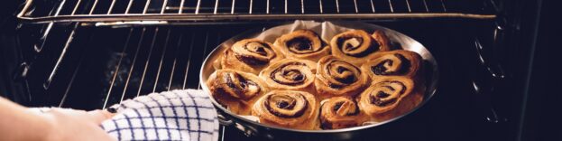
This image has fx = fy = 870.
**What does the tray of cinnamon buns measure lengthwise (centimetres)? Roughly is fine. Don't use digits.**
twenty-eight centimetres

